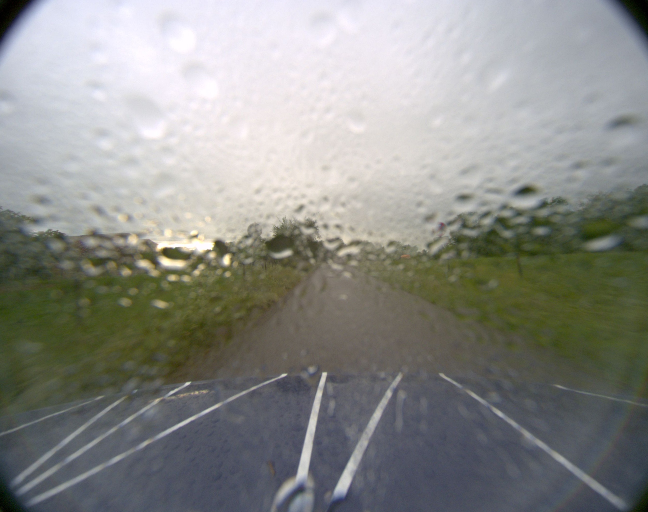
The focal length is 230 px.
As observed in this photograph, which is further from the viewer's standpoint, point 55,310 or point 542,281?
point 55,310

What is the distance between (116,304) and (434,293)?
34.6 feet

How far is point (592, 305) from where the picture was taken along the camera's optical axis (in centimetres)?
472

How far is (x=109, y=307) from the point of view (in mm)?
7198

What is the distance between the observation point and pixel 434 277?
38.7 ft

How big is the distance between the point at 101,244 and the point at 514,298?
186ft

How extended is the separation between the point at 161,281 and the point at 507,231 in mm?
78461

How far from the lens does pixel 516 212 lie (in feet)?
243

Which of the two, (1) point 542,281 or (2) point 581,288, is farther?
(1) point 542,281

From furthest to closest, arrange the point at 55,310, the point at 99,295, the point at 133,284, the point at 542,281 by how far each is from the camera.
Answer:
the point at 133,284 → the point at 99,295 → the point at 55,310 → the point at 542,281

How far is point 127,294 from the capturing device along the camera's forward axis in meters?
10.7

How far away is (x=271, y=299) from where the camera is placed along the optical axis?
7336 mm

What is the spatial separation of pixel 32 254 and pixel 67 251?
64.9 feet

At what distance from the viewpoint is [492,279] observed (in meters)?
8.26

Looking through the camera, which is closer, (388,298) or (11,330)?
(11,330)

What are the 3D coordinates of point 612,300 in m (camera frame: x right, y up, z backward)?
(5.96, -0.87, -4.71)

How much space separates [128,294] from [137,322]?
23.5 feet

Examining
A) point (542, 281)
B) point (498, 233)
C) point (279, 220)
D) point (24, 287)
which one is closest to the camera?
point (542, 281)

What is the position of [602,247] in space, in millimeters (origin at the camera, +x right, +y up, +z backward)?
(69939, 2779, -57358)

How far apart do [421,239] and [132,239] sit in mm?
50651

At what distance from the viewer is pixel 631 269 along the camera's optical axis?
27.1 ft

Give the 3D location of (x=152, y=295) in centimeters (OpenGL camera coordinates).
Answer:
(-738, -158, -971)

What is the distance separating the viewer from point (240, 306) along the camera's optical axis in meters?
5.90
